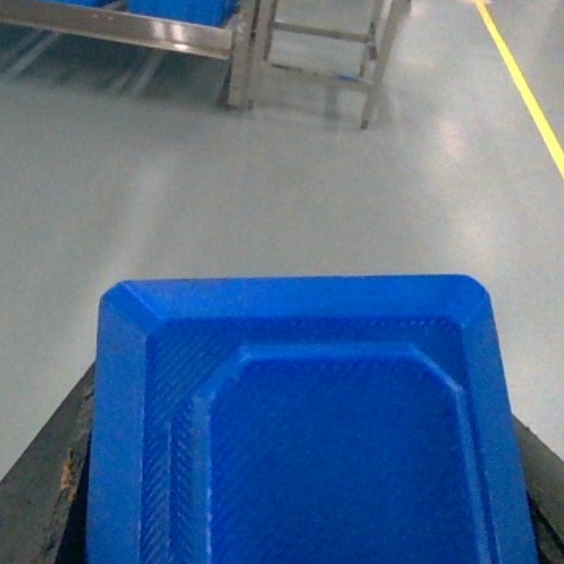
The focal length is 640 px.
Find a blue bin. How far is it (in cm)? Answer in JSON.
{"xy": [304, 436], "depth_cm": 6.5}
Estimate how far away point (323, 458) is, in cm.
6.5
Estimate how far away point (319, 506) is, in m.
0.065
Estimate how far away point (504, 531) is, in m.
0.068
